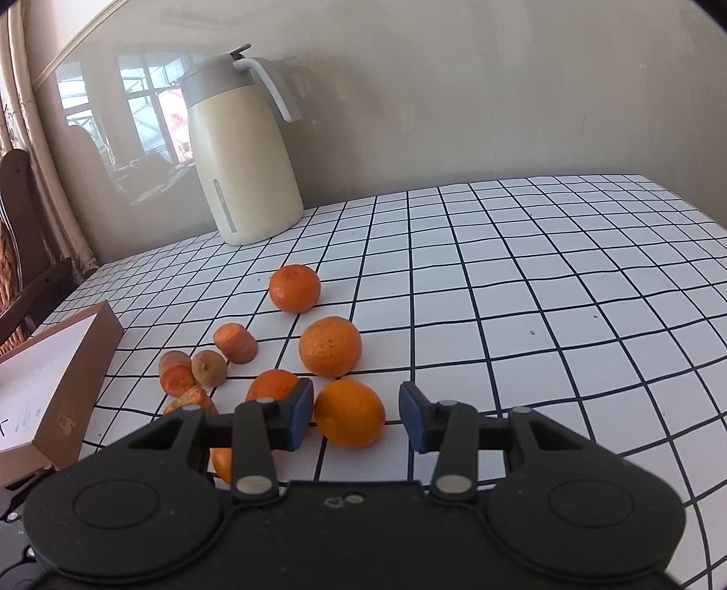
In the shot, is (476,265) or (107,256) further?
(107,256)

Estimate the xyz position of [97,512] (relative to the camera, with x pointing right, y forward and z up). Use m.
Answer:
(-0.046, 0.038, -0.036)

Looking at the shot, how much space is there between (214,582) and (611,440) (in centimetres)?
17.6

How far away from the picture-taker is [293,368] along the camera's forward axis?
0.228 metres

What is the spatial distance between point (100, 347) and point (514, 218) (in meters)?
0.470

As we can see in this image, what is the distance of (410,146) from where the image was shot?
0.474 metres

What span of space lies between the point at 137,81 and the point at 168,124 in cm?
12.9

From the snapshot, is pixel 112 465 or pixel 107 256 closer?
pixel 112 465

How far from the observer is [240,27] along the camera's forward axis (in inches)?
14.91

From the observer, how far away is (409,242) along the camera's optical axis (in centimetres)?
34.7

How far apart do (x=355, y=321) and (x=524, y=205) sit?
0.269 meters

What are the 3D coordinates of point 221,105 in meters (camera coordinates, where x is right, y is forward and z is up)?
(-0.172, 0.350, 0.260)

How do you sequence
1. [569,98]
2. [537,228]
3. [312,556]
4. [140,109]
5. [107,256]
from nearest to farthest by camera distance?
[312,556] → [537,228] → [569,98] → [140,109] → [107,256]

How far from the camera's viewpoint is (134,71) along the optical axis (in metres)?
0.418

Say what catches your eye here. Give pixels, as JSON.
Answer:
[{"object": "wooden chair", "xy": [23, 236]}]

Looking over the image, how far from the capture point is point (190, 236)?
2.018ft

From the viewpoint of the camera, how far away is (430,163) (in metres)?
0.484

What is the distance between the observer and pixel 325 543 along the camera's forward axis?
0.043 meters
